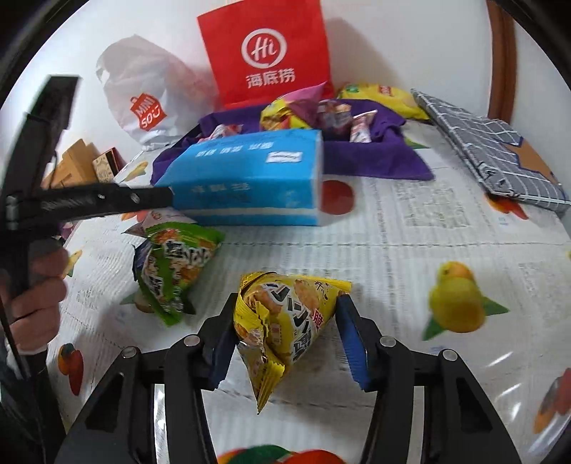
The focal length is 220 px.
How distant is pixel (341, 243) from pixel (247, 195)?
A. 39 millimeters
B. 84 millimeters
B
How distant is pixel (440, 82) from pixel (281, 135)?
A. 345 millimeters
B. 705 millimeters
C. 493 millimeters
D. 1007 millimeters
C
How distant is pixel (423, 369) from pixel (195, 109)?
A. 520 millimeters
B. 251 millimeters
A
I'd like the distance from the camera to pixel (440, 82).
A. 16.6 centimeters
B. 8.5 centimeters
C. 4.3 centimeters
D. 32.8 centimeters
D
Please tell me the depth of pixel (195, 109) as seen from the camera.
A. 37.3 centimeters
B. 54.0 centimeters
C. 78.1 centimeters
A
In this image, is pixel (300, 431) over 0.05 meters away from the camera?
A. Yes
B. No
A
